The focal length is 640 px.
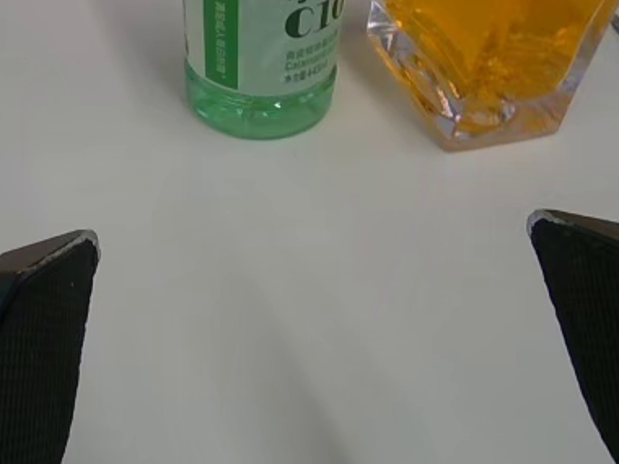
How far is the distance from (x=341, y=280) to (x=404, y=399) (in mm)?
44

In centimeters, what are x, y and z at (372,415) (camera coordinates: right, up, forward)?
(1.7, -5.0, 18.4)

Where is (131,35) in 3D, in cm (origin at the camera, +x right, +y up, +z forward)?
(-8.4, 9.2, 29.2)

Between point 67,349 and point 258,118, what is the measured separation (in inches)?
6.79

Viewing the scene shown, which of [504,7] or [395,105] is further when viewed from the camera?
[395,105]

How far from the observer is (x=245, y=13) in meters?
0.21

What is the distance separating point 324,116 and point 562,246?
0.18 metres

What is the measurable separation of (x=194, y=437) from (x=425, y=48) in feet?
0.55

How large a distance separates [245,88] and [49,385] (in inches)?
6.93

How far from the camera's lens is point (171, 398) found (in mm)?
182

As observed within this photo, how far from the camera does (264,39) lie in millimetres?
221

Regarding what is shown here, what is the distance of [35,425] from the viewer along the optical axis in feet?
0.24

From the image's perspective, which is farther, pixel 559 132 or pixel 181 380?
pixel 559 132

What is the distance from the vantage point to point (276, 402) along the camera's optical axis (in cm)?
18.4

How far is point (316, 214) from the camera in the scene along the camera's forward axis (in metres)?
0.23

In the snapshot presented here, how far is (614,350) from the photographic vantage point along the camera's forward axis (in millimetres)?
85

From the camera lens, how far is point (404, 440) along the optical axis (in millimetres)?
180

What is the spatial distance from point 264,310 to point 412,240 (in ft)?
0.19

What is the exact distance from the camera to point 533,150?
262mm

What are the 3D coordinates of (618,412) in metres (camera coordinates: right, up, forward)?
(0.038, -0.022, 0.085)
